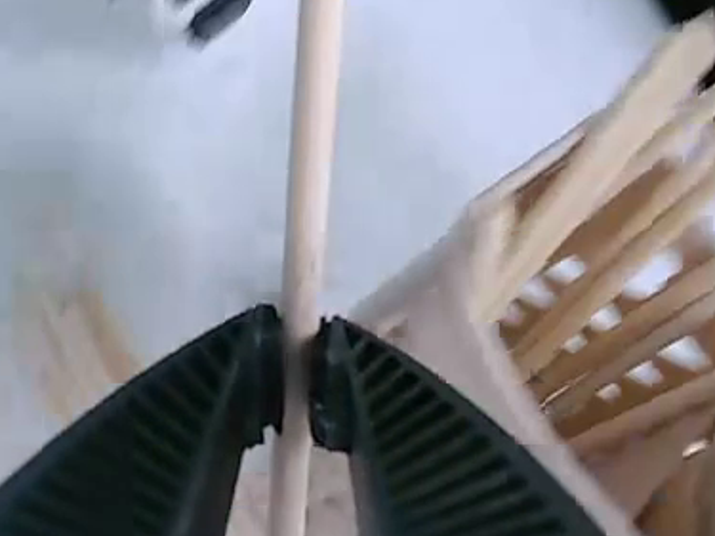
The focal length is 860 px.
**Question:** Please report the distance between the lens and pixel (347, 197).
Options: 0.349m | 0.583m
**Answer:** 0.349m

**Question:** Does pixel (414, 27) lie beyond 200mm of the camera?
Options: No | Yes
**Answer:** Yes

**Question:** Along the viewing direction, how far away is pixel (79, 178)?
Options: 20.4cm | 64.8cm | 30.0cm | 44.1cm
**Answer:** 30.0cm

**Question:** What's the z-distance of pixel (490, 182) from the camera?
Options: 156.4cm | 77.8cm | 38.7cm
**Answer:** 38.7cm

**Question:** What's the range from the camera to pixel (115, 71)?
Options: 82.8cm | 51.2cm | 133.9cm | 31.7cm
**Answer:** 31.7cm

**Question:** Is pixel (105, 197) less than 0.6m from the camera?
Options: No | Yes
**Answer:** Yes

